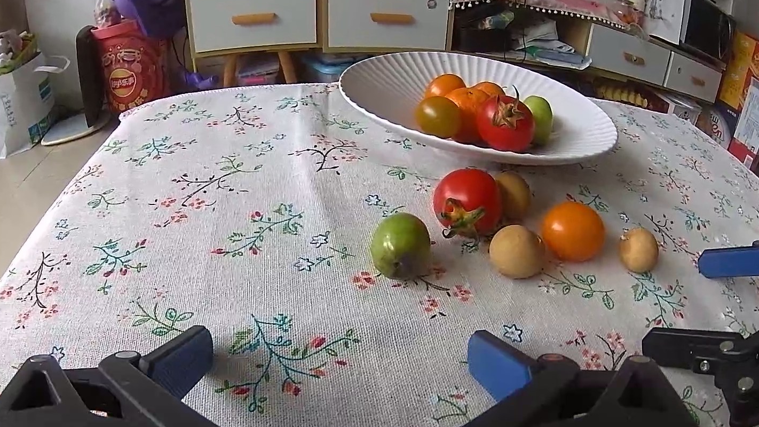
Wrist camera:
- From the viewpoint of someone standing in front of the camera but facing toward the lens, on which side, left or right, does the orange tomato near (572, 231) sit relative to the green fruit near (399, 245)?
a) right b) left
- b) left
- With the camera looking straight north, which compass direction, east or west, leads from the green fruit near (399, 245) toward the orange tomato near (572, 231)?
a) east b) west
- a) east
